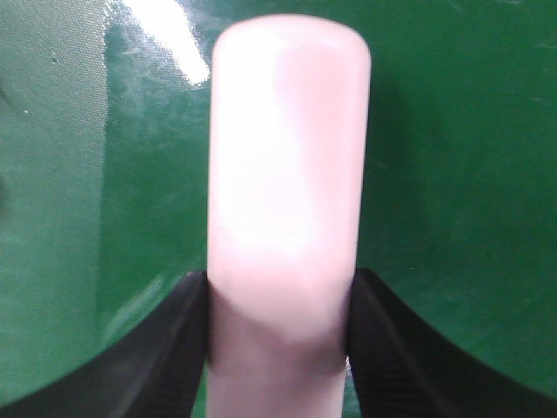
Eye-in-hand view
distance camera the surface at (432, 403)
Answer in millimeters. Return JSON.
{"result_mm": 77}

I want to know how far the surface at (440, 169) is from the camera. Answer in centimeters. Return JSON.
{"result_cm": 20.4}

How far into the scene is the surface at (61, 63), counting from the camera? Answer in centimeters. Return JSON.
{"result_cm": 20.3}

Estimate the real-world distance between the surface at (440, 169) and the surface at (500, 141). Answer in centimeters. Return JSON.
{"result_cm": 2.8}

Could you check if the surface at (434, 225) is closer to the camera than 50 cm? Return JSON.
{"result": true}

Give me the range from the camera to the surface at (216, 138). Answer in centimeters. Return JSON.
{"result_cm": 11.8}

